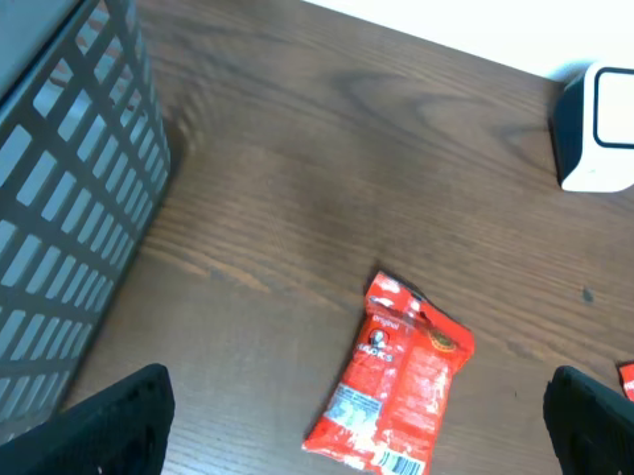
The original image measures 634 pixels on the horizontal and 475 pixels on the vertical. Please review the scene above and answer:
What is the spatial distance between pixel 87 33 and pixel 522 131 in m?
0.46

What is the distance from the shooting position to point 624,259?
454 mm

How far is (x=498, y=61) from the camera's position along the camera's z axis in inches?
20.58

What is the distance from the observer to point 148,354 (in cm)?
39.5

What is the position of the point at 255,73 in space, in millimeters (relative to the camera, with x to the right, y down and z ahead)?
(-68, -185, 491)

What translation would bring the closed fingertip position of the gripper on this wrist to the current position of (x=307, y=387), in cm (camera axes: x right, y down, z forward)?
(-1.6, 10.3, 30.0)

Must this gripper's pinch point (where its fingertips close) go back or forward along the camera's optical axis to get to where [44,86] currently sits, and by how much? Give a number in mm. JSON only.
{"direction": "forward", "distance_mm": 109}

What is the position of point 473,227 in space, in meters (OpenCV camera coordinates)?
(0.170, -0.011, 0.453)

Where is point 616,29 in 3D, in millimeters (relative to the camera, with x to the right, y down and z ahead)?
(324, -226, 433)

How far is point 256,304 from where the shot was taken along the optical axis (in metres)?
0.41

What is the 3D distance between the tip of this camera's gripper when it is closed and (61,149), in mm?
195

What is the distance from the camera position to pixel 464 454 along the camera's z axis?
38.5cm

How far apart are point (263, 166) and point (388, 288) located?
18.1cm

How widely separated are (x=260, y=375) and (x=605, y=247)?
1.312 ft

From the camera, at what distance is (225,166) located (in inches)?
17.87

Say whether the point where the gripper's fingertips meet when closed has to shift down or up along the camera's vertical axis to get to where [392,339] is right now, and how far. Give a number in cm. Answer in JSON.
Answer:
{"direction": "down", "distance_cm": 5.7}

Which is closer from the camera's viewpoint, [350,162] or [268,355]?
[268,355]

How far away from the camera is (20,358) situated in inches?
10.10

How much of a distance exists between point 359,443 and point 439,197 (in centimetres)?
26.1

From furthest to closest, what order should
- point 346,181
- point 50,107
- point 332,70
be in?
point 332,70 → point 346,181 → point 50,107

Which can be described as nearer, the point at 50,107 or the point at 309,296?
the point at 50,107

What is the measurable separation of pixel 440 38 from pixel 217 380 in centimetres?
46.5

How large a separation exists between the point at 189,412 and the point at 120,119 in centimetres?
25.0

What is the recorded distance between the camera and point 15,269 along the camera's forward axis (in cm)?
21.7

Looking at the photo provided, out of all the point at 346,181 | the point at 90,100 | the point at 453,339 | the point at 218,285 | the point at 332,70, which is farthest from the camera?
the point at 332,70

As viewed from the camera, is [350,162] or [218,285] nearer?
[218,285]

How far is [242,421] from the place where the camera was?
15.08 inches
